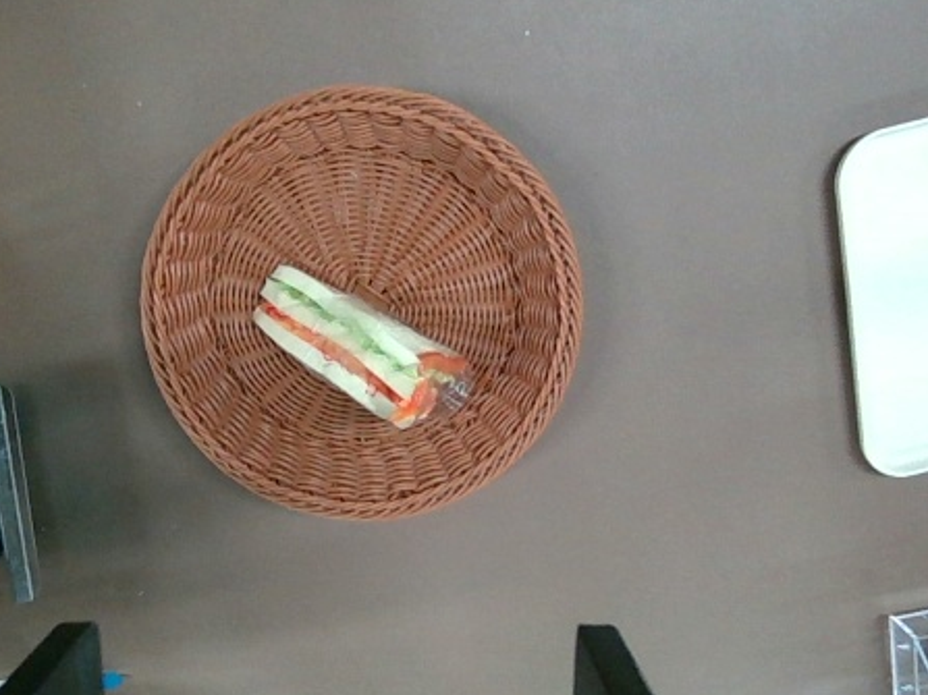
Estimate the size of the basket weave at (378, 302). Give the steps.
Physical span ≈ 29.0 cm
Opposite edges: (142, 302), (580, 302)
Span in pixels = 580 - 142 = 438 px
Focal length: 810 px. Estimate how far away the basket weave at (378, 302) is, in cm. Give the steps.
Distance from the camera = focal length × physical span / span in pixels = 810 × 29.0 / 438 = 53.6 cm
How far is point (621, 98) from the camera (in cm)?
55.0
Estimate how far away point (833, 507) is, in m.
0.639
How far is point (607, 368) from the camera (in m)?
0.605
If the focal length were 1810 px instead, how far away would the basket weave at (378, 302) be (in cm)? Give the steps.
Distance from the camera = focal length × physical span / span in pixels = 1810 × 29.0 / 438 = 119.8 cm
